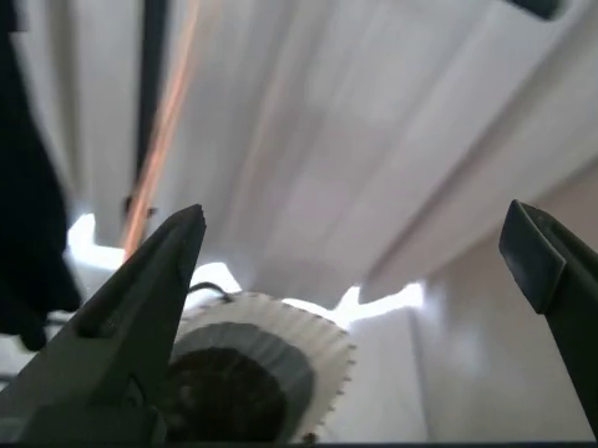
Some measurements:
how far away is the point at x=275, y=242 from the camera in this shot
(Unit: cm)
approximately 116.9 centimetres
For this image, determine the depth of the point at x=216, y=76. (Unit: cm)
approximately 75.0 centimetres
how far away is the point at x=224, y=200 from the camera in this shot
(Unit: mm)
approximately 1026 millimetres
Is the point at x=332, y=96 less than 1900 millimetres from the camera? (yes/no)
yes
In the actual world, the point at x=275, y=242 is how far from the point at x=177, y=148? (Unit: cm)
approximately 41.3 centimetres
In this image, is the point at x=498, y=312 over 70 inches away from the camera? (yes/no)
no
